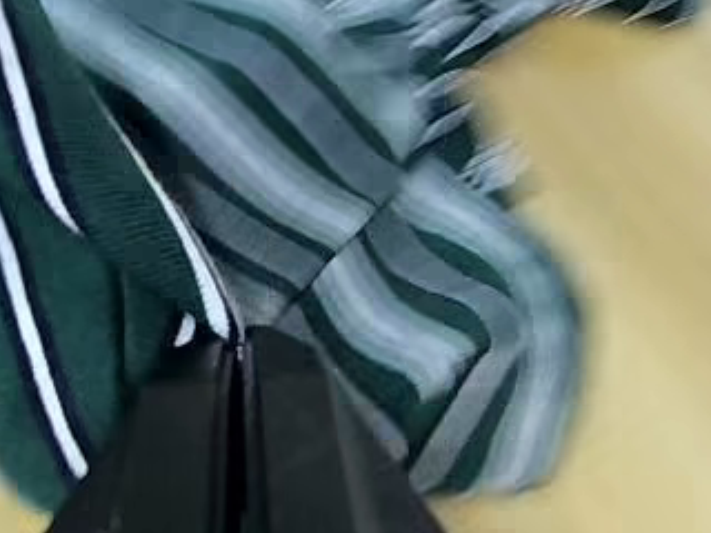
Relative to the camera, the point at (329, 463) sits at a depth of seven centimetres.
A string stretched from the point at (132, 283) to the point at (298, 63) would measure ten centimetres.
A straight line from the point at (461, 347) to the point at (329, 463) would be eleven centimetres long.
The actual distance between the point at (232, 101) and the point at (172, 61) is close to two centimetres.
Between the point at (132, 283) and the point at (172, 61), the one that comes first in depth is the point at (132, 283).
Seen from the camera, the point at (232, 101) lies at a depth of seventeen centimetres.
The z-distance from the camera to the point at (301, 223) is seventeen centimetres.
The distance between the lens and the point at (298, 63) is eighteen centimetres.
